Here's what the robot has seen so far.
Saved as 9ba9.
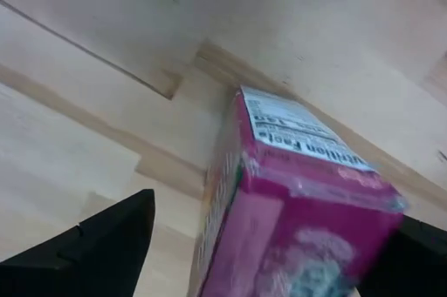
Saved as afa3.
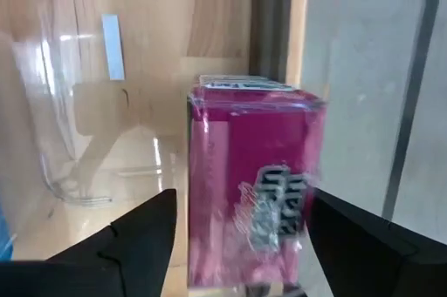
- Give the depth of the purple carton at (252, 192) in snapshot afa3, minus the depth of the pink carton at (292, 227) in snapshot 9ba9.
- 0.9 in
